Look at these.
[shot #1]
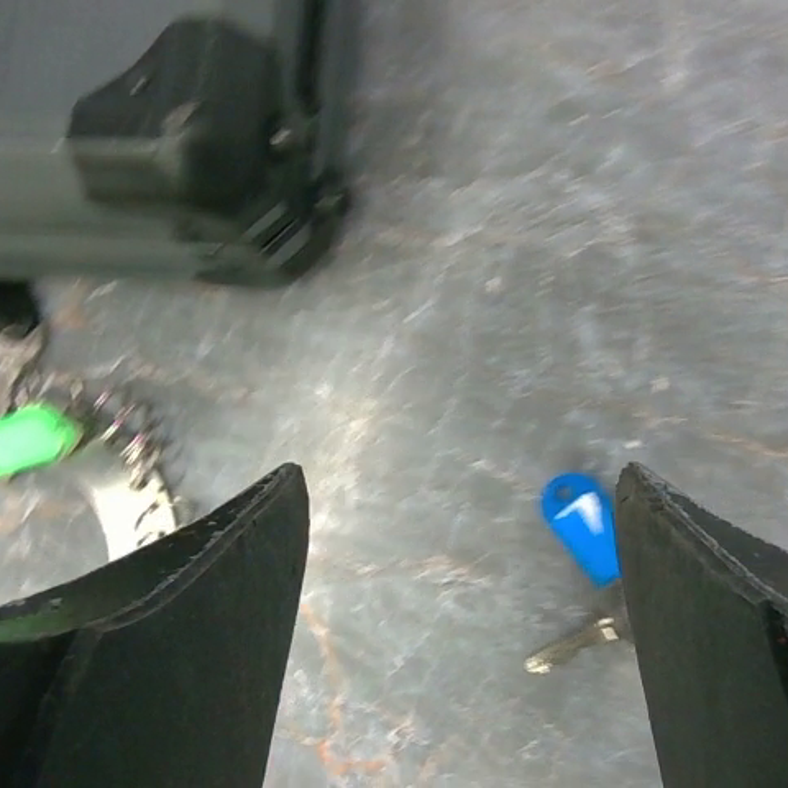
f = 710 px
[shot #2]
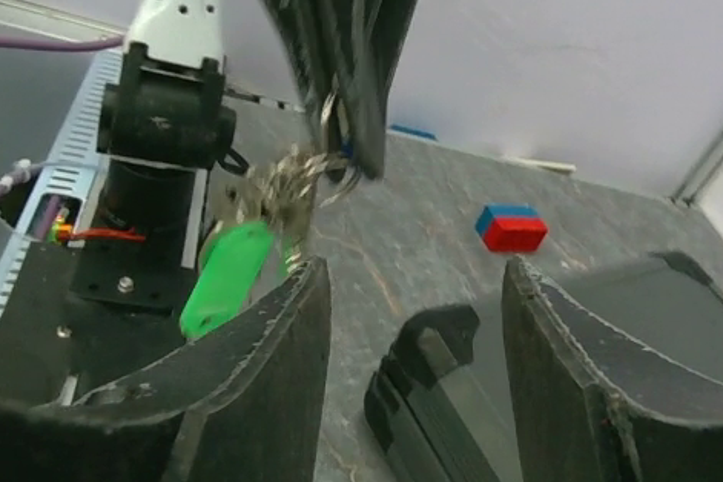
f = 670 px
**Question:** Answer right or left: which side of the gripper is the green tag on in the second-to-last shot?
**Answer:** left

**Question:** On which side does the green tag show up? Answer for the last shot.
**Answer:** left

